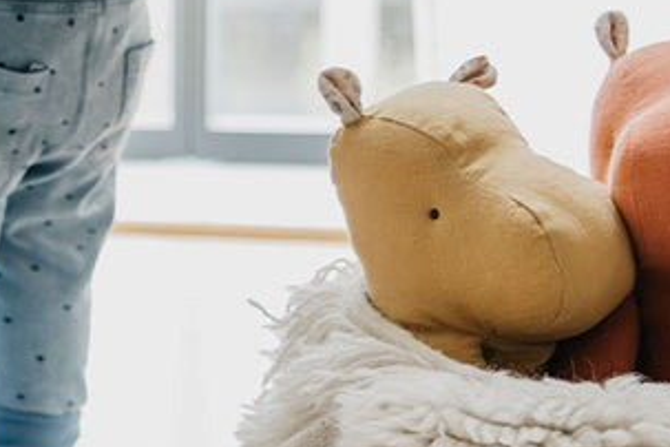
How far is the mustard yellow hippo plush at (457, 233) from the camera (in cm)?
91.4
